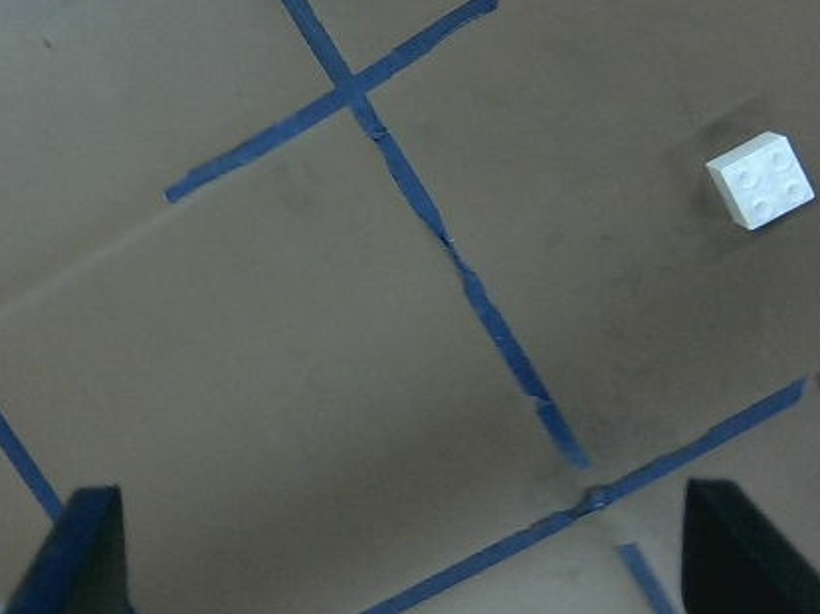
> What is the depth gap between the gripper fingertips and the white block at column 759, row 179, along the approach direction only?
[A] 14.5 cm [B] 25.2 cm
[B] 25.2 cm
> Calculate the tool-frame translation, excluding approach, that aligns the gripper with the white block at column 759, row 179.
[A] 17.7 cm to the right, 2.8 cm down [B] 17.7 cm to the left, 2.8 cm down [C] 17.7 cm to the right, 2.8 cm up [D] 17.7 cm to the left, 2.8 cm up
[C] 17.7 cm to the right, 2.8 cm up
